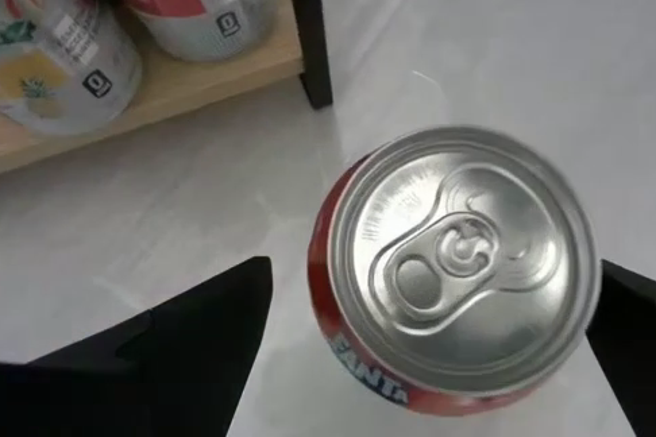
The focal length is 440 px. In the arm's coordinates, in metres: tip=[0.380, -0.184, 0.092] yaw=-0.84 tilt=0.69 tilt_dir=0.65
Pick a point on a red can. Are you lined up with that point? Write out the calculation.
Red can: pixel (455, 275)
Spot straight below the gripper: (418, 274)
Offset right in the image ≈ 0.002 m
Offset up in the image ≈ -0.005 m
Image right, in the arm's axes = (cos(yaw), sin(yaw)) = (cos(-0.84), sin(-0.84)) = (0.667, -0.745)
Image up, in the arm's axes = (-sin(yaw), cos(yaw)) = (0.745, 0.667)
Move = offset right * image right + offset up * image up = 0.002 * (0.667, -0.745) + (-0.005) * (0.745, 0.667) = (-0.002, -0.005) m
Target = tip + move = (0.380, -0.184) + (-0.002, -0.005) = (0.378, -0.189) m
Length of the move = sqrt((-0.002)^2 + (-0.005)^2) = 0.005 m
Lined up (within 0.02 m)? 0.005 < 0.02, so yes
